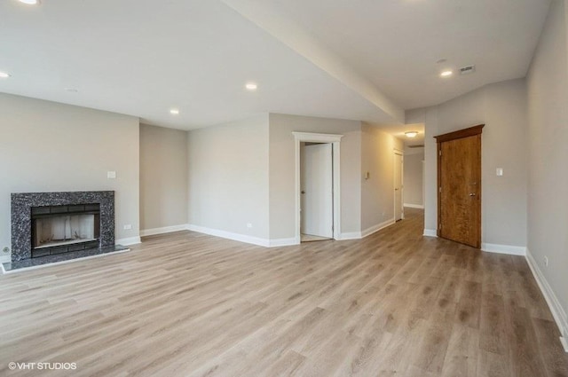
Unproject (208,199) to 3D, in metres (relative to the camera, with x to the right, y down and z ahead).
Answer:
(-1.89, 0.27, 6.56)

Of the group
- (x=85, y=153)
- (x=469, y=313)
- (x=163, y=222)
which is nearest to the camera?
(x=469, y=313)

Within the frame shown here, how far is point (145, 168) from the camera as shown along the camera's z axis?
6340mm

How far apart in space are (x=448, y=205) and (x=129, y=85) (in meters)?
6.16

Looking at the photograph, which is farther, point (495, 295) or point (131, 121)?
point (131, 121)

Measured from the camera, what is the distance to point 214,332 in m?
2.28

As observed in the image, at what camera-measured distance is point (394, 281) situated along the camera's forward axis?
3.39 metres

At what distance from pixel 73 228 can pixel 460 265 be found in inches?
265

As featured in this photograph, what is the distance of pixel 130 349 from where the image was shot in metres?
2.05

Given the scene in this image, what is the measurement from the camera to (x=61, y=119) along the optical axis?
4641mm

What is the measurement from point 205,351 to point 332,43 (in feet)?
11.0

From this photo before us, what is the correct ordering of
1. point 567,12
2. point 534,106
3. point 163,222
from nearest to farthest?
point 567,12
point 534,106
point 163,222

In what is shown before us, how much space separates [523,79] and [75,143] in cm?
783

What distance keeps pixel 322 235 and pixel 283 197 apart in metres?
1.40

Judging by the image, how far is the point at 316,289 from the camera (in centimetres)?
316

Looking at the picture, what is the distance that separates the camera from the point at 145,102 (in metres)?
4.51

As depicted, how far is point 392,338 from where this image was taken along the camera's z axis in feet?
7.09

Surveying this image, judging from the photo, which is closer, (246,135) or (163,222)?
(246,135)

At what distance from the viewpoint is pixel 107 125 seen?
5164 millimetres

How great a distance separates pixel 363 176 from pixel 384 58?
116 inches

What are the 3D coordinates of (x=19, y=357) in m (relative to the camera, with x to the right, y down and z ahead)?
(-1.97, 1.26, 1.96)

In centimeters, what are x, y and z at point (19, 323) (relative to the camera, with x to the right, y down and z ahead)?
(-246, 126, 245)

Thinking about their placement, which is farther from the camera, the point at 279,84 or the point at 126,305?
the point at 279,84
